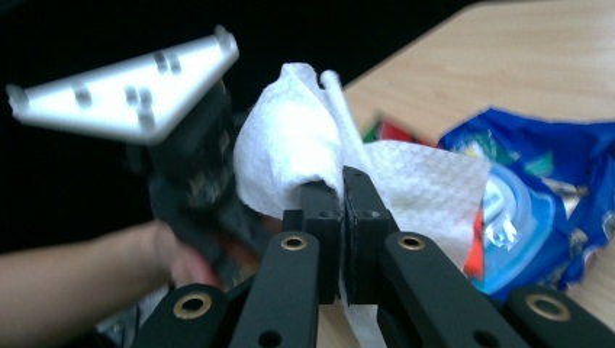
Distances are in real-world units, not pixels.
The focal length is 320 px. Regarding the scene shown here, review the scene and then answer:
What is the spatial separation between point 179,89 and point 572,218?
221mm

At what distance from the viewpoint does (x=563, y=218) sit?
18.6cm

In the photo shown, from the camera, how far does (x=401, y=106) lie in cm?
39.1

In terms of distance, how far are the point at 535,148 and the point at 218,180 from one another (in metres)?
0.227

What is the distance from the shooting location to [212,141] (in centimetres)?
14.2

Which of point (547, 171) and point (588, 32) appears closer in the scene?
point (547, 171)

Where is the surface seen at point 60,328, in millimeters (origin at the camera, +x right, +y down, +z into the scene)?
(-198, 124, 252)

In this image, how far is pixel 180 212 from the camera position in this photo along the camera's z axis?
149 mm

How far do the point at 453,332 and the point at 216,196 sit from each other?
125mm

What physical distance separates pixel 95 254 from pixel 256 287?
254 mm

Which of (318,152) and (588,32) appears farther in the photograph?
(588,32)

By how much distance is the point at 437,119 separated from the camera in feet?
1.113

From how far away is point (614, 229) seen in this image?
0.160 meters

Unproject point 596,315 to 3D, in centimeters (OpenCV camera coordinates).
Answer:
(14.7, 7.1, 15.9)

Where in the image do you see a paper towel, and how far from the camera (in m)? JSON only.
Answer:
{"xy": [319, 155], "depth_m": 0.101}

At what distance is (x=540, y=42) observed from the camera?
360 millimetres

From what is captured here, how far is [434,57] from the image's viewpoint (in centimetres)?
45.0

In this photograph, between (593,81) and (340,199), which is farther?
(593,81)
